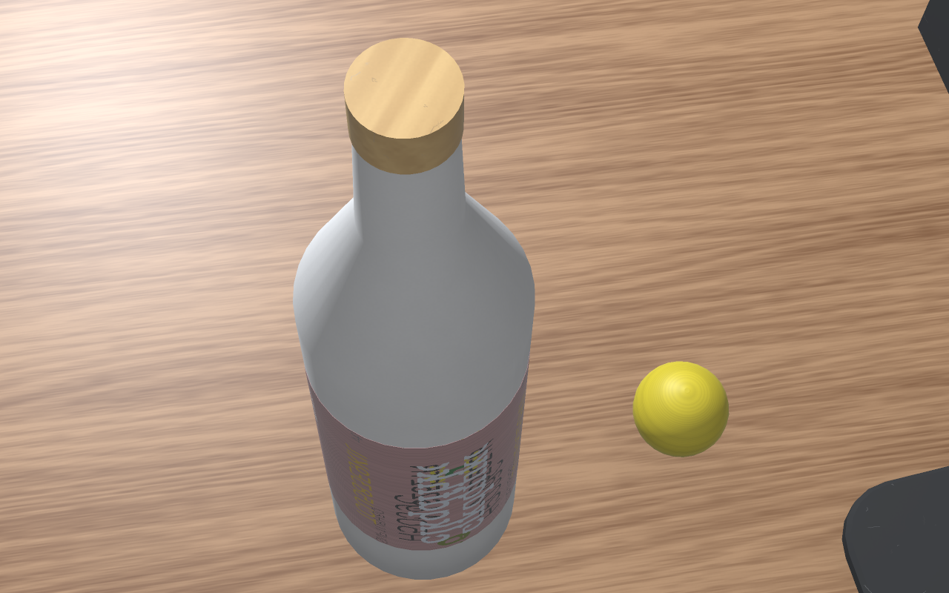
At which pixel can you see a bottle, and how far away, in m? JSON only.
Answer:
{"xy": [415, 328], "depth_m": 0.459}

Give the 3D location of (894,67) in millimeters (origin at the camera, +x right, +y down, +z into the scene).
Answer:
(202, -110, 761)

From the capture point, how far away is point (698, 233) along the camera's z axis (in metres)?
0.719

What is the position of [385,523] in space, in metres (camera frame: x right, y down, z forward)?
(-0.033, 0.084, 0.587)

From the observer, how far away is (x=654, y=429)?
0.645 meters

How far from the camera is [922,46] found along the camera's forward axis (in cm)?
76.6

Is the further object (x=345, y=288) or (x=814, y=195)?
(x=814, y=195)

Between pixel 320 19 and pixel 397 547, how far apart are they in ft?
0.933

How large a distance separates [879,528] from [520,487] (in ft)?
0.487

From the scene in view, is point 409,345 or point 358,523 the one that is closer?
point 409,345

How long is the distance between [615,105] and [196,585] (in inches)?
11.61

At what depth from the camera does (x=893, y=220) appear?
723 millimetres

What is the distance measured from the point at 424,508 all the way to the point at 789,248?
24.1 centimetres

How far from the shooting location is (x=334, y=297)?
0.466 m

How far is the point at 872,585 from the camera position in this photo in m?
0.637

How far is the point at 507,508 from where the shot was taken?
24.84 inches

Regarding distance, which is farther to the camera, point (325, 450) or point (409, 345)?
point (325, 450)

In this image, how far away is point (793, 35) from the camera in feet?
2.521
